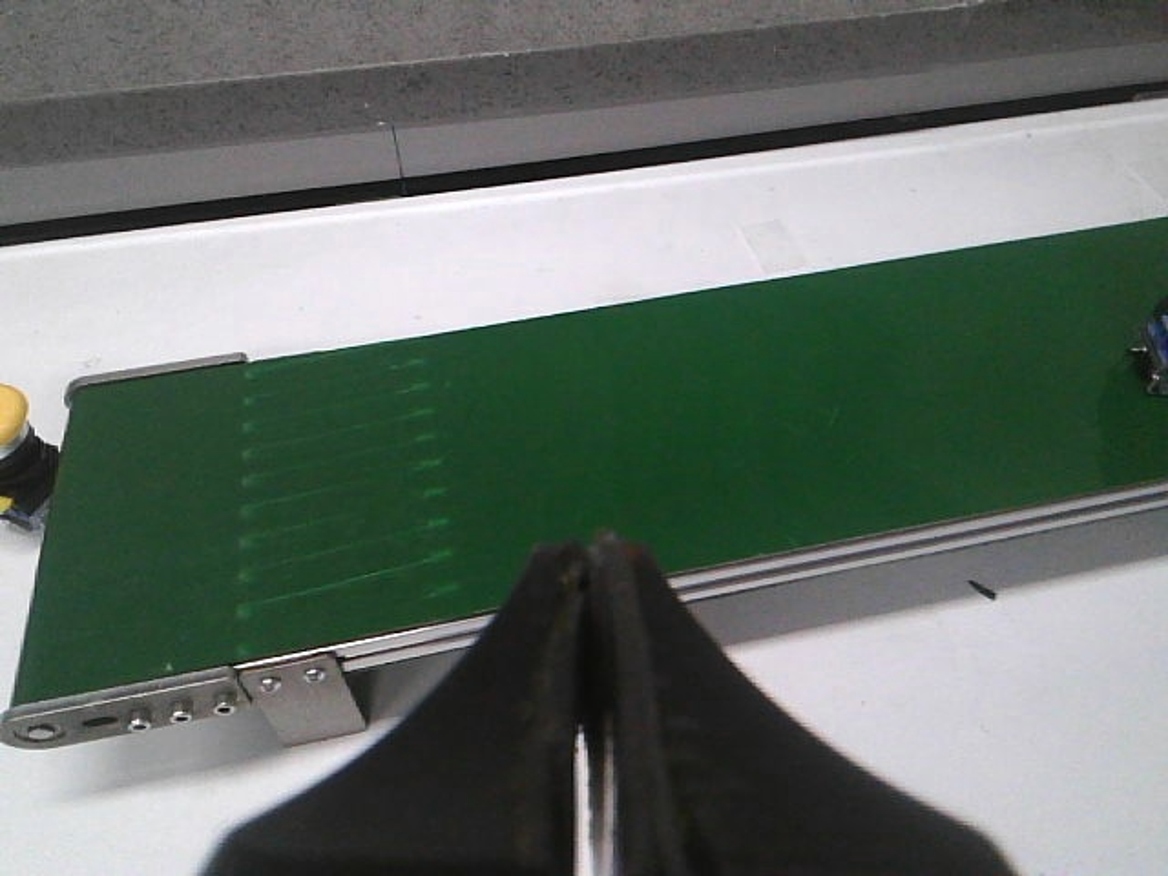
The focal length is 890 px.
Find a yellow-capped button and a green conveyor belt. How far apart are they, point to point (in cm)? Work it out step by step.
Yellow-capped button: at (13, 406), depth ≈ 39.0 cm
Green conveyor belt: at (261, 510), depth ≈ 36.1 cm
Offset across the image ≈ 12.4 cm
Depth offset = 39.0 - 36.1 = 2.9 cm
Total distance = √(offset across the image² + depth offset²) = √(12.4² + 2.9²) = 12.7 cm
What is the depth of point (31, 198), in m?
0.556
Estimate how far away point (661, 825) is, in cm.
6.4
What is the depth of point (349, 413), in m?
0.393
